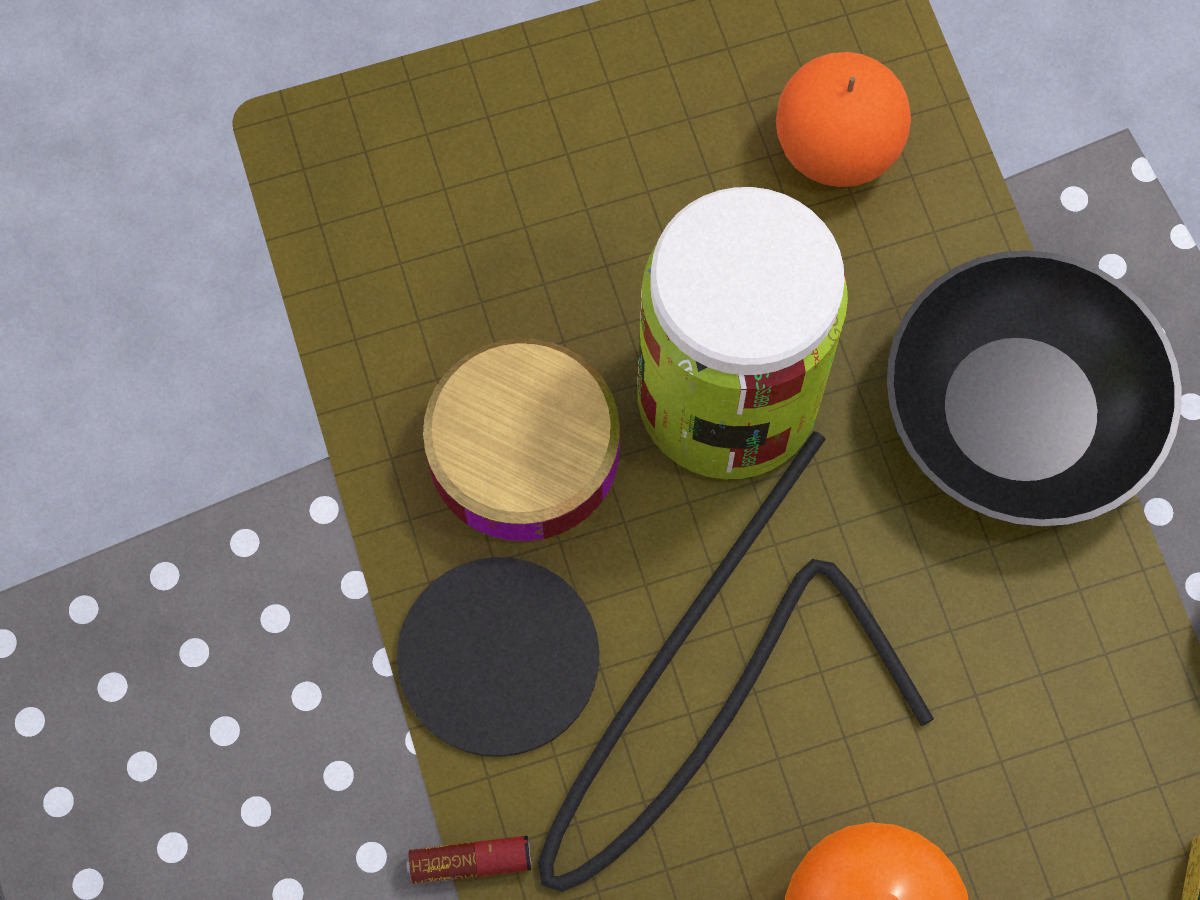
Range to the bowl at (1034,388)?
[A] 48.9 centimeters
[B] 94.5 centimeters
-> [B]
Could you estimate how far the battery at (469,860) is from the camera?
[A] 122.4 centimeters
[B] 86.8 centimeters
[C] 243.6 centimeters
[D] 172.7 centimeters
-> [B]
please estimate depth for the can at (522,439)
[A] 57.2 centimeters
[B] 90.5 centimeters
-> [B]
depth of the point at (799,323)
[A] 49.9 centimeters
[B] 131.2 centimeters
[C] 80.9 centimeters
[D] 212.9 centimeters
-> [C]
distance camera the point at (674,205)
[A] 175.0 centimeters
[B] 97.9 centimeters
-> [B]
What is the Euclidean distance between the point at (79,818) and the can at (522,439)?
[A] 50.4 centimeters
[B] 12.0 centimeters
[C] 24.6 centimeters
[D] 5.8 centimeters
-> [C]
At what distance from the camera does the coaster at (498,656) appear?
[A] 176.0 centimeters
[B] 90.6 centimeters
-> [B]
